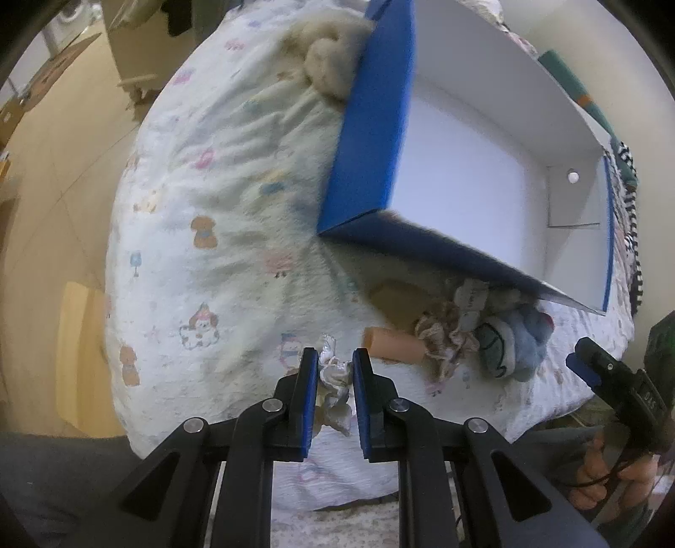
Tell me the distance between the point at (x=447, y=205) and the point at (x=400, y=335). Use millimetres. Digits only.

135

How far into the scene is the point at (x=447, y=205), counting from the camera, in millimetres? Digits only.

228

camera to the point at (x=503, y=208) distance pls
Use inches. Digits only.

9.8

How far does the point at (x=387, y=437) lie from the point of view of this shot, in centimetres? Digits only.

6.8

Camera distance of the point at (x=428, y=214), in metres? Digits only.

0.223

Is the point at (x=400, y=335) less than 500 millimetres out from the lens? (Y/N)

Y.

